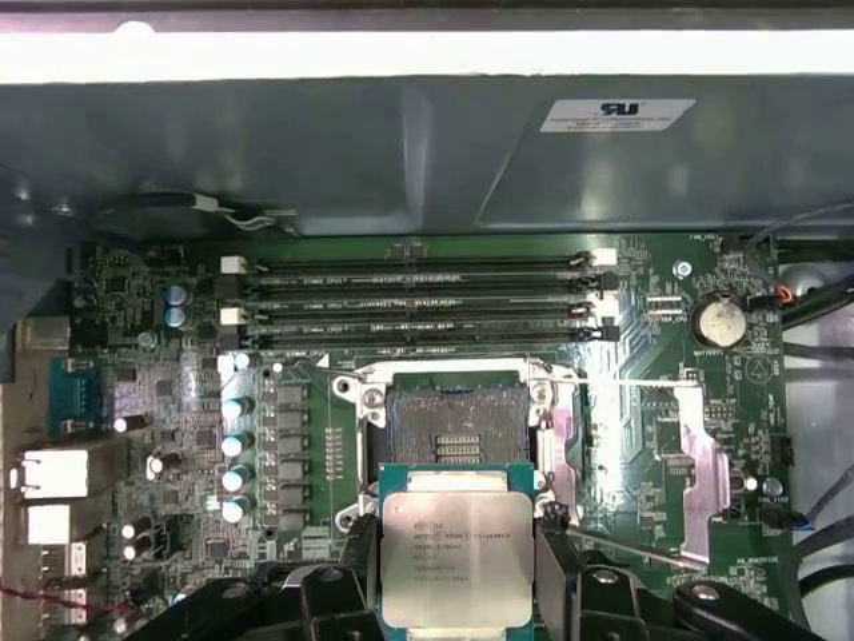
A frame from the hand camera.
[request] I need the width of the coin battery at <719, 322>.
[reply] The estimated width of the coin battery at <719, 322> is 2.4 centimetres.
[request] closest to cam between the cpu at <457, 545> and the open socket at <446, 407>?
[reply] Comparing the cpu at <457, 545> and the open socket at <446, 407>, the smaller distance from the camera belongs to the cpu.
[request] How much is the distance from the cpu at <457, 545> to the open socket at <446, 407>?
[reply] The direct distance between the cpu at <457, 545> and the open socket at <446, 407> works out to 7.7 centimetres.
